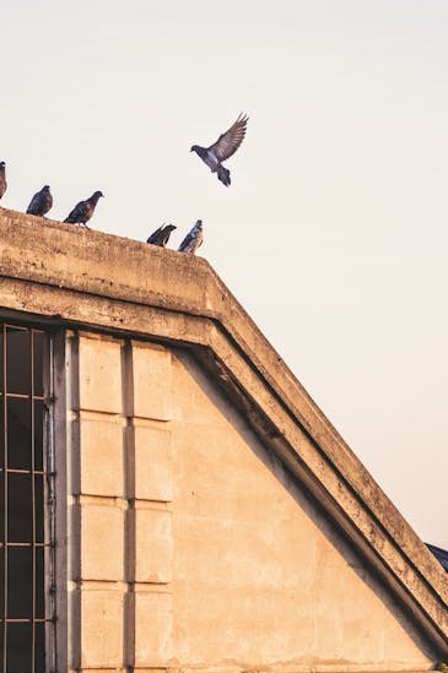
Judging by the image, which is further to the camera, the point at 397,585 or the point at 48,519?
the point at 397,585

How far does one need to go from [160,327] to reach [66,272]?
3.33 feet

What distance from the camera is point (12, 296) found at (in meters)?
11.4

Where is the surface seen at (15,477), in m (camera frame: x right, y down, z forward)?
(-1.95, 1.32, 15.42)

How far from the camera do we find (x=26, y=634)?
48.2 feet

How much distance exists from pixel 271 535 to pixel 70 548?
2083 millimetres

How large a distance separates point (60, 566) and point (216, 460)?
5.57ft

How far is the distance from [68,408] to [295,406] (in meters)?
2.23

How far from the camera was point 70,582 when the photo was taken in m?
11.7

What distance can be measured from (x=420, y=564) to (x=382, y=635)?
0.68m

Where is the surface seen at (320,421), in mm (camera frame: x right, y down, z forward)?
(790, 690, 13481)

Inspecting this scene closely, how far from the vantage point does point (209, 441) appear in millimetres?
12807

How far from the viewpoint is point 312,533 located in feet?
44.3

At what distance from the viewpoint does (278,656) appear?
42.6 ft

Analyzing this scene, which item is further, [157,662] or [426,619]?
[426,619]

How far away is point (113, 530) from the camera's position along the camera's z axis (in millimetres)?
11932

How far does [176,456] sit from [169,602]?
1.10m

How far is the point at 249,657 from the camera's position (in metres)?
12.8

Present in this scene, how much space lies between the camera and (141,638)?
39.0ft

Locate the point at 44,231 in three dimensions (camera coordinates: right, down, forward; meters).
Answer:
(-1.27, -0.74, 11.63)
